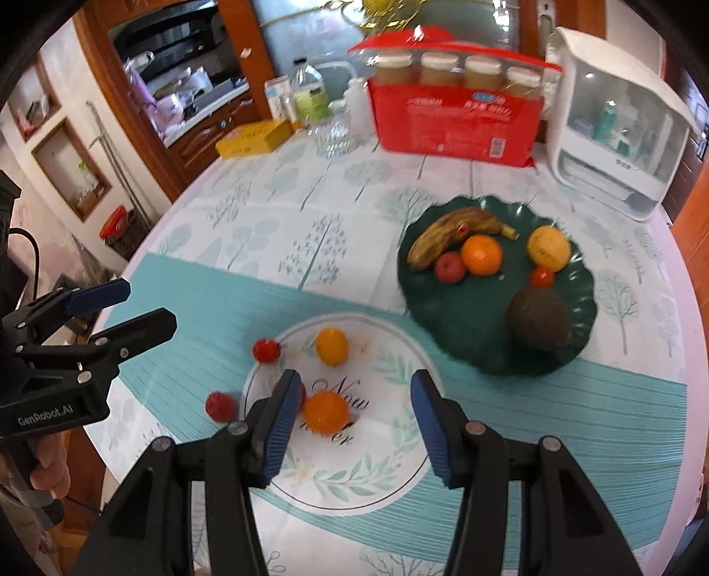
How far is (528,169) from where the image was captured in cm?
37.5

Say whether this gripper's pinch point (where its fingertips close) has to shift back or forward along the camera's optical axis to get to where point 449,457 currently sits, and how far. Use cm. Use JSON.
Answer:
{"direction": "back", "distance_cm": 6.3}

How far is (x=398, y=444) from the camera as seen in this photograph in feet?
0.708

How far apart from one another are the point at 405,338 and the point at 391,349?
1.7cm

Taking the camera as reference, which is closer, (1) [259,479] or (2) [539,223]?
(1) [259,479]

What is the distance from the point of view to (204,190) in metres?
0.508

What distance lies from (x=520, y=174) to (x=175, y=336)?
0.605 meters

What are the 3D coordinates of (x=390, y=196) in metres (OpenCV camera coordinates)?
(0.051, -0.161, 0.377)

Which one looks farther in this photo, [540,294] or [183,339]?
[183,339]

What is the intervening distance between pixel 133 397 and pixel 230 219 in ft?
1.098

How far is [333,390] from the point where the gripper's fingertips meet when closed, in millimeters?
132

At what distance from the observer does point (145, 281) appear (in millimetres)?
392

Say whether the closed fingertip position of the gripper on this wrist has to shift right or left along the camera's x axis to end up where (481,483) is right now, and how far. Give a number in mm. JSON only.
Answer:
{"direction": "right", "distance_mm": 31}

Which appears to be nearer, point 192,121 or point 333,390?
point 333,390

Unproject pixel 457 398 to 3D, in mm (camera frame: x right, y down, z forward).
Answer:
(94, 87, 227)

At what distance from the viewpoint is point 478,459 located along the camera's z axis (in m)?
0.061

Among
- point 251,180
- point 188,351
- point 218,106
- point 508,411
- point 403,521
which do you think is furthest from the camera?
point 218,106

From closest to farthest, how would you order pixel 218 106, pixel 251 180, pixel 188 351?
1. pixel 188 351
2. pixel 251 180
3. pixel 218 106

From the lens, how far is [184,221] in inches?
18.00

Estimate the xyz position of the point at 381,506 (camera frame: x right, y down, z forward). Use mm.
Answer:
(23, 177, 189)

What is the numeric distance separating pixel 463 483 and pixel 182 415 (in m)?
0.318

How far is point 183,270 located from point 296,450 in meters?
0.337

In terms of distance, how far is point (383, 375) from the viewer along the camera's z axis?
250mm

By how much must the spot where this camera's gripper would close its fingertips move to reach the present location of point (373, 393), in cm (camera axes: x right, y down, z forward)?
(1.6, 4.7, 11.4)

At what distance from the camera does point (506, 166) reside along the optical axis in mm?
385

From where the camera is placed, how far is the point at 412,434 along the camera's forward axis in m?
0.218

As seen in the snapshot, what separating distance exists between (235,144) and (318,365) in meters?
0.582
